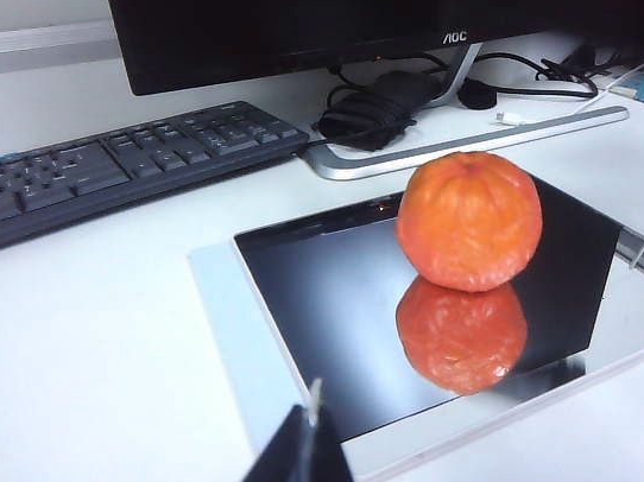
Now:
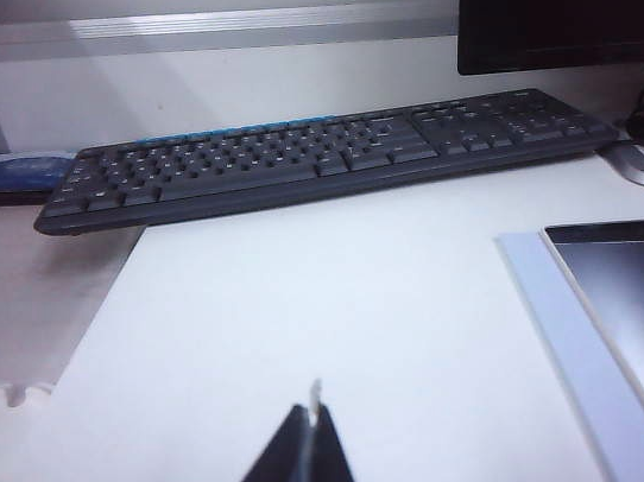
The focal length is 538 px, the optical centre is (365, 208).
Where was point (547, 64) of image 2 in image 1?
[224, 78]
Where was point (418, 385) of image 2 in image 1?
[77, 430]
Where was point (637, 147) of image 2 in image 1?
[328, 146]
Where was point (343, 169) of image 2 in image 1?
[16, 211]
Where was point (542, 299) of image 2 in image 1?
[221, 307]
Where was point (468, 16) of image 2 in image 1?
[128, 36]
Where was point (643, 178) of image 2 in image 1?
[330, 173]
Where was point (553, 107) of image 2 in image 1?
[254, 117]
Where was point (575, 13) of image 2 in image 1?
[237, 29]
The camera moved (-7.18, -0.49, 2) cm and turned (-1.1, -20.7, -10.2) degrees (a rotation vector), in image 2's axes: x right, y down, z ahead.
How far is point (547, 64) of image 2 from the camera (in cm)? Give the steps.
In image 1: (224, 78)
Lens distortion: small
Without the rotation = (224, 78) rotated by (1.1, 20.7, 10.2) degrees = (446, 64)
Parallax in x = 446 - 547 = -101 px
Pixels from centre = 446 - 365 = 81 px
Depth = (focal length · move right - pixels from centre · move ahead) / parallax = (538 · (-7.18) - 81 · 2) / (-101) = (-3862.84 - 162) / (-101) = -4024.84 / (-101) = 39.8 cm
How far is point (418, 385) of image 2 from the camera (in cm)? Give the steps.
In image 1: (77, 430)
Lens distortion: small
Without the rotation = (77, 430) rotated by (1.1, 20.7, 10.2) degrees = (267, 361)
Parallax in x = 267 - 418 = -151 px
Pixels from centre = 267 - 365 = -98 px
Depth = (focal length · move right - pixels from centre · move ahead) / parallax = (538 · (-7.18) - (-98) · 2) / (-151) = (-3862.84 - (-196)) / (-151) = -3666.84 / (-151) = 24.3 cm
